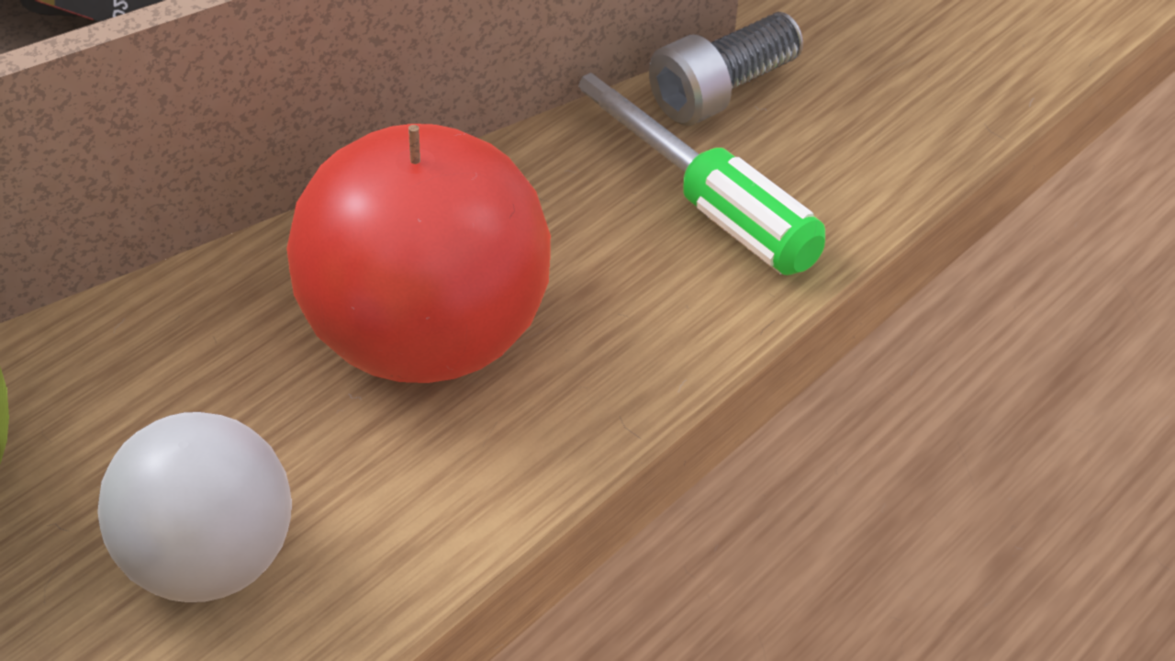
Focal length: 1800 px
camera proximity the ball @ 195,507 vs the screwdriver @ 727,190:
ball
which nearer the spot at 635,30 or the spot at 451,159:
spot at 451,159
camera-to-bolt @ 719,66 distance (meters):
0.529
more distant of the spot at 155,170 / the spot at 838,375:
spot at 838,375
